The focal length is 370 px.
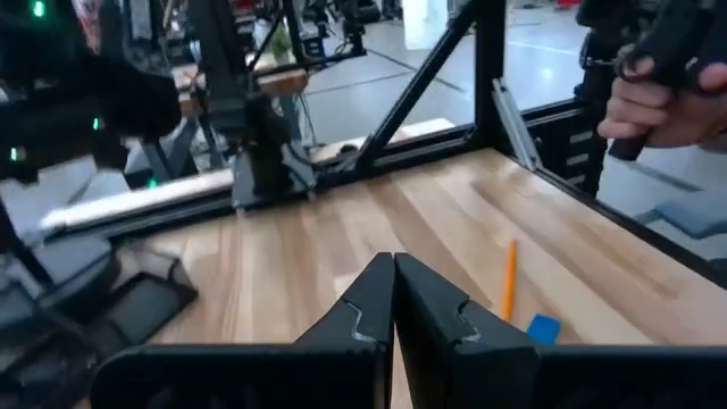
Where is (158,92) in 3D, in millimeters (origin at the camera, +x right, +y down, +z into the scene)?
(-168, -93, 295)

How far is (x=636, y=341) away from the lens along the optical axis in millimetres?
287

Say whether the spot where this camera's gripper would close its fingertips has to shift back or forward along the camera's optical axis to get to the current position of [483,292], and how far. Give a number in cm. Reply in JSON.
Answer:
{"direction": "forward", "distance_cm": 24.5}

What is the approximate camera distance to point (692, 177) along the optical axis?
76.91 inches

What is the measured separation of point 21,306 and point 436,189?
48.2cm

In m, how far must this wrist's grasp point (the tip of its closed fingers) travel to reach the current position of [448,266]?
0.30

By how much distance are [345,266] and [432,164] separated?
26.5 cm

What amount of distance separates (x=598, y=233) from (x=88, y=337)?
51.9 centimetres

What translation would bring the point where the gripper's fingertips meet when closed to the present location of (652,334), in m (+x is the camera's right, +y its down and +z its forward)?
(0.219, 0.082, 0.181)

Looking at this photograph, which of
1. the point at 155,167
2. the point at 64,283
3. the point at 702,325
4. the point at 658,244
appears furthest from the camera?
the point at 155,167

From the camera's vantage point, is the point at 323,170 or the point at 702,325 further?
the point at 323,170

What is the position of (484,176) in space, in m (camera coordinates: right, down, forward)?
(0.176, -0.046, 0.546)

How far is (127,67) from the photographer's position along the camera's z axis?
0.27 metres

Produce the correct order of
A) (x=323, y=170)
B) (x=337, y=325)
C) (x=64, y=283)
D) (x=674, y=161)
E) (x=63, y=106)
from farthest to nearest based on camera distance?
(x=674, y=161), (x=323, y=170), (x=64, y=283), (x=63, y=106), (x=337, y=325)

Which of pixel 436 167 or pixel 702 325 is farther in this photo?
pixel 436 167

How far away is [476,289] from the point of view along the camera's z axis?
35.9cm

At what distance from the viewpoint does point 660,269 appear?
34.5 cm

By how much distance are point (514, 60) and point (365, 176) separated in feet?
12.51

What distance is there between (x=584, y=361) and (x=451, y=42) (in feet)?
1.84

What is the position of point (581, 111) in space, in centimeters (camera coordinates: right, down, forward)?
(37.9, -16.8, 64.3)

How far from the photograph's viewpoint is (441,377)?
0.210 ft

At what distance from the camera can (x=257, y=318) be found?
37.0cm

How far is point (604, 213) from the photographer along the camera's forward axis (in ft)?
1.40

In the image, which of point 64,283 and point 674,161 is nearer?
point 64,283

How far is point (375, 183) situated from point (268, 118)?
0.19 m

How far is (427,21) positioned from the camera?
4.54 m

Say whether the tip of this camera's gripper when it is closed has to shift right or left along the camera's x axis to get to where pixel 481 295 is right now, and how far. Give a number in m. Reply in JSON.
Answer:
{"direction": "right", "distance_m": 0.100}
